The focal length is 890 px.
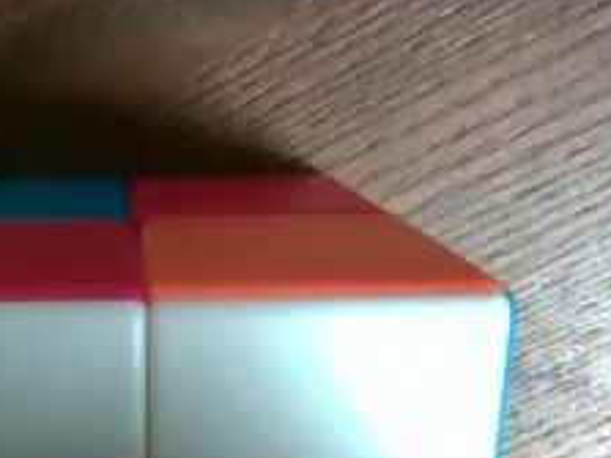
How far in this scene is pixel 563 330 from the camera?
122mm

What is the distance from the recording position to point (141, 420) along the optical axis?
0.059m

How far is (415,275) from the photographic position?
6.4 centimetres

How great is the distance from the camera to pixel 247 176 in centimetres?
10.8

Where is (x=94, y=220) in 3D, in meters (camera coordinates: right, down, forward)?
(-0.019, -0.001, 0.080)

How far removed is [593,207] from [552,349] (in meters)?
0.019

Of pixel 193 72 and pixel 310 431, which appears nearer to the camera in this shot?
pixel 310 431

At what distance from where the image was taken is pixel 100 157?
104mm

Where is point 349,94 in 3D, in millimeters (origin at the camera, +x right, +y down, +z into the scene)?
(5, -16, 110)

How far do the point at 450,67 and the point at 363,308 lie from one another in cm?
5.7

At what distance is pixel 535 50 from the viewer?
113 millimetres

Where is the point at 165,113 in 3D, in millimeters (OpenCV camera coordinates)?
(-17, -14, 105)

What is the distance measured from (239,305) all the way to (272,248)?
0.012 metres

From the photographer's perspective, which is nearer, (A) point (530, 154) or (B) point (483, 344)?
(B) point (483, 344)

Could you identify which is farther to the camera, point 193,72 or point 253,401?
point 193,72

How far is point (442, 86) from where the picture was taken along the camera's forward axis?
112 millimetres

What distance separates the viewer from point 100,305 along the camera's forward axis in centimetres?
5.7

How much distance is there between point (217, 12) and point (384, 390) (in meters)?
0.057

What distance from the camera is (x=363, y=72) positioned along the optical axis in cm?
10.9

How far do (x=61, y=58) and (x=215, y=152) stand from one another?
0.021 metres

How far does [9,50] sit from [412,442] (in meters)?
0.065
